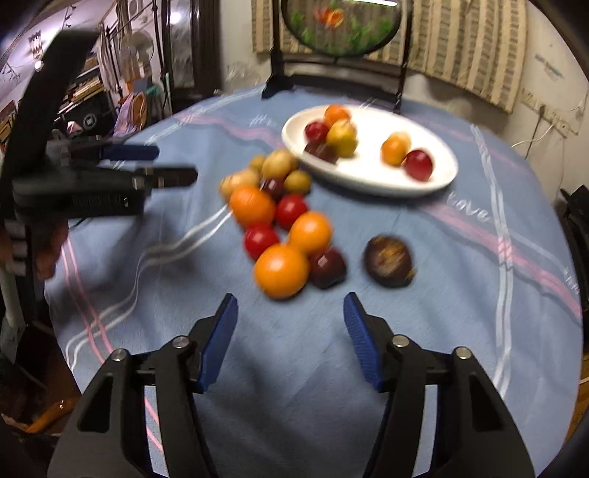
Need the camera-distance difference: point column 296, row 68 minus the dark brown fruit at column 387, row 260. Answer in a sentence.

How much farther point column 296, row 68 is than the dark brown fruit at column 387, row 260 from the camera: 35.1 in.

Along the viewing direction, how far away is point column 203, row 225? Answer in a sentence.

Relative to the camera, point column 203, row 225 sits at a depth of 8.5 in.

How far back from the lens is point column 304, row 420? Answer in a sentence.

The camera is separated from point column 304, row 420 by 4.2 in.

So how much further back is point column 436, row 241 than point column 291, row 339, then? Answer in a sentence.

The depth gap between point column 291, row 339 and the farther point column 436, row 241 is 2.0 in.

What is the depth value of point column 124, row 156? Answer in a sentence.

As far as I can tell, point column 124, row 156 is 6.1 in from the camera.

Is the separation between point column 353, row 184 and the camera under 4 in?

no

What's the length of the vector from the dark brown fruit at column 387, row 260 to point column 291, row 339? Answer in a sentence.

From the dark brown fruit at column 387, row 260 to point column 291, row 339 it is 3.6 in.

